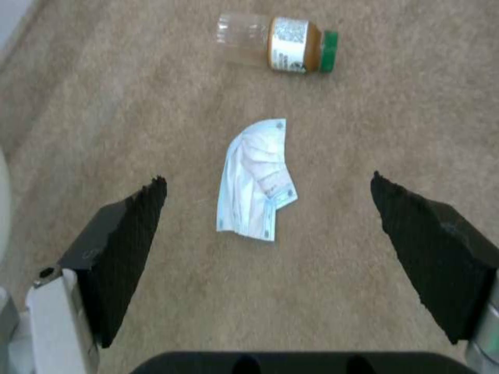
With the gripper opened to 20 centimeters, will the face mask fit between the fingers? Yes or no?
yes
